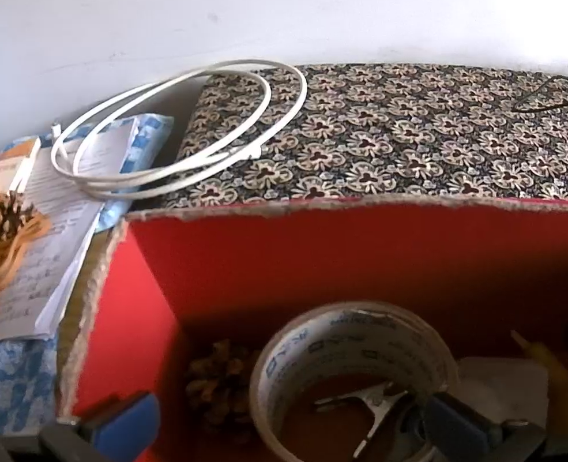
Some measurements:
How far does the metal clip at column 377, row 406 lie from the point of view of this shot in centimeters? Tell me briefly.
Somewhere near 20.8 cm.
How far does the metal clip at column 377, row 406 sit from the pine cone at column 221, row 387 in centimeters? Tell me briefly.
Close to 8.3 cm.
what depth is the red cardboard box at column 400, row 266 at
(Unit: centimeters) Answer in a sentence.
Its depth is about 17.8 cm.
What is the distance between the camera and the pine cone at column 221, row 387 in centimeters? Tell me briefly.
Approximately 20.9 cm.
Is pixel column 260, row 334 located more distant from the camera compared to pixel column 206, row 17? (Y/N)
N
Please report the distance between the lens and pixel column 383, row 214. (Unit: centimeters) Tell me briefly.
15.8 cm from the camera.
